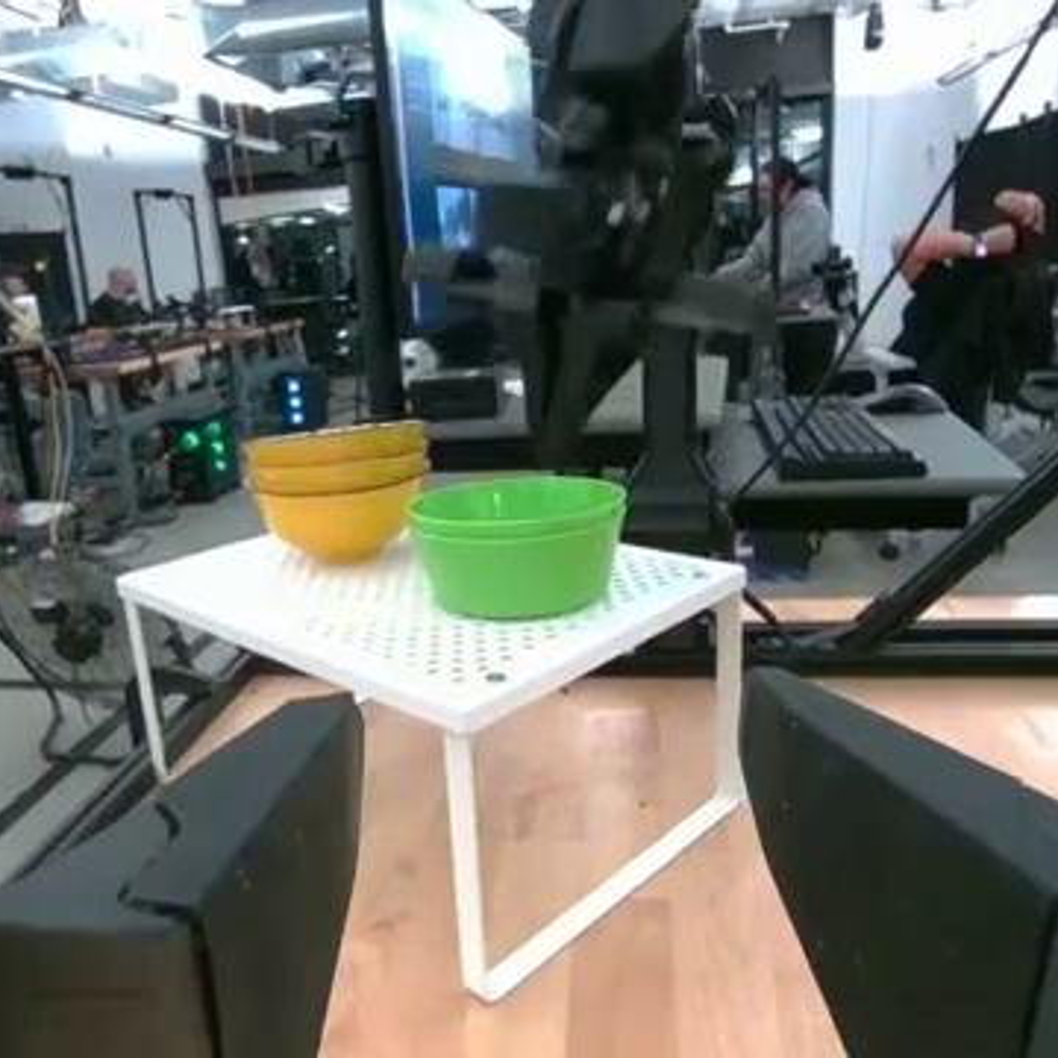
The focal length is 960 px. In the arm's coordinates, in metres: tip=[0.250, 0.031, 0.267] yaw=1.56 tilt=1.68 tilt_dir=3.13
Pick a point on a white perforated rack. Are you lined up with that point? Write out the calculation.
White perforated rack: pixel (345, 621)
Spot straight below the gripper: below the picture
Offset right in the picture ≈ -0.079 m
Offset up in the picture ≈ 0.382 m
Picture right, in the arm's axes = (cos(yaw), sin(yaw)) = (cos(1.56), sin(1.56)) = (0.011, 1.000)
Picture up, in the arm's axes = (-sin(yaw), cos(yaw)) = (-1.000, 0.011)
Move = offset right · picture right + offset up · picture up = -0.079 · (0.011, 1.000) + 0.382 · (-1.000, 0.011) = (-0.383, -0.075) m
New position = tip + move = (0.250, 0.031) + (-0.383, -0.075) = (-0.133, -0.044) m
Length of the move = √((-0.383)² + (-0.075)²) = 0.390 m
Lined up (within 0.02 m)? 0.390 ≥ 0.02, so no
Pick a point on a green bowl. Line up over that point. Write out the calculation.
Green bowl: pixel (521, 577)
Spot straight below the gripper: below the picture
Offset right in the picture ≈ 0.014 m
Offset up in the picture ≈ 0.357 m
Picture right, in the arm's axes = (cos(yaw), sin(yaw)) = (cos(1.56), sin(1.56)) = (0.011, 1.000)
Picture up, in the arm's axes = (-sin(yaw), cos(yaw)) = (-1.000, 0.011)
Move = offset right · picture right + offset up · picture up = 0.014 · (0.011, 1.000) + 0.357 · (-1.000, 0.011) = (-0.357, 0.018) m
New position = tip + move = (0.250, 0.031) + (-0.357, 0.018) = (-0.107, 0.049) m
Length of the move = √((-0.357)² + 0.018²) = 0.357 m
Lined up before moving (within 0.02 m)? 0.357 ≥ 0.02, so no
